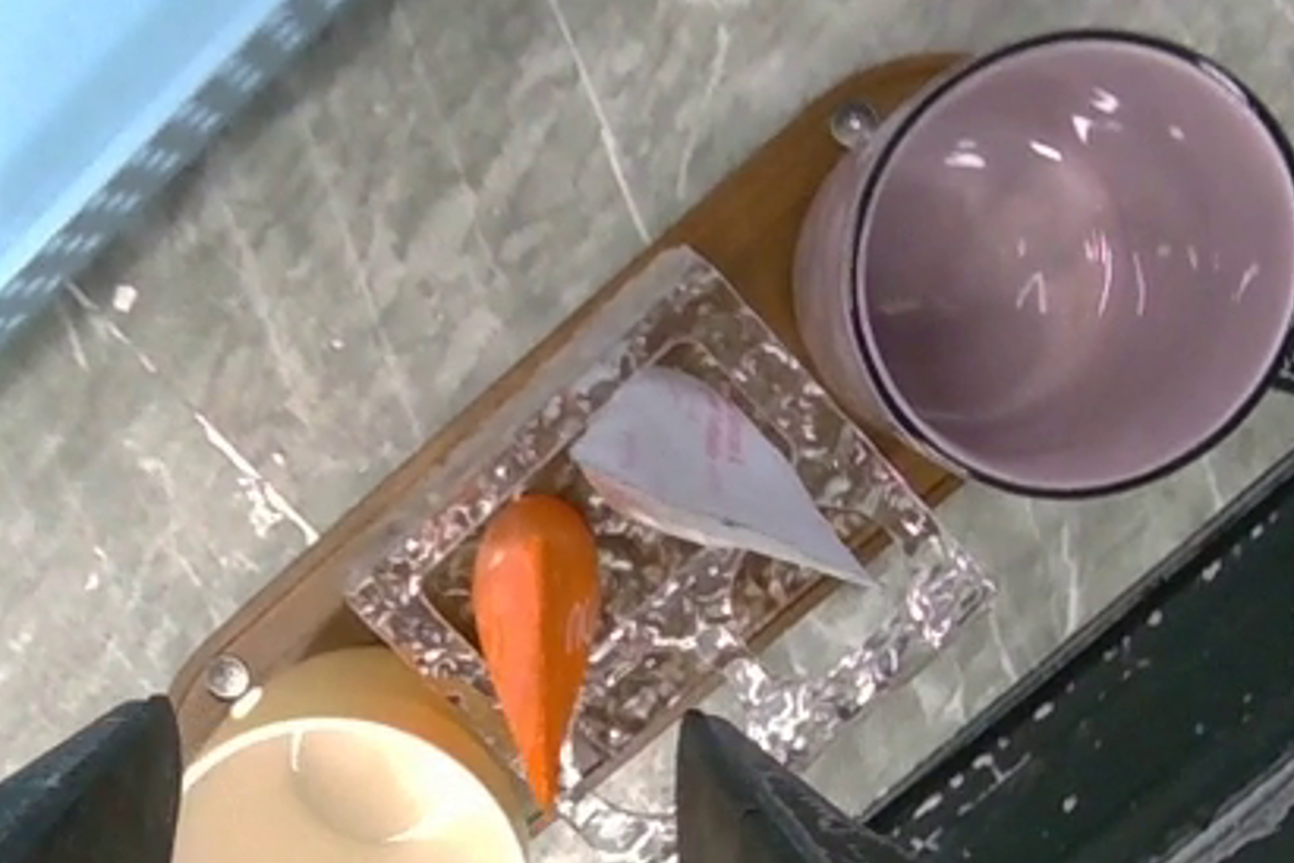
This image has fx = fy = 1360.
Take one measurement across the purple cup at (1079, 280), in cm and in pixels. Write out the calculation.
True size ≈ 8.8 cm
Endpoints: (997, 55), (1151, 478)
Size in the image = √((1151 - 997)² + (478 - 55)²) = 450 px
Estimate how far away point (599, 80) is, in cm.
36.4
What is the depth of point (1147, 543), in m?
0.39
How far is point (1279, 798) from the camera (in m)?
0.40
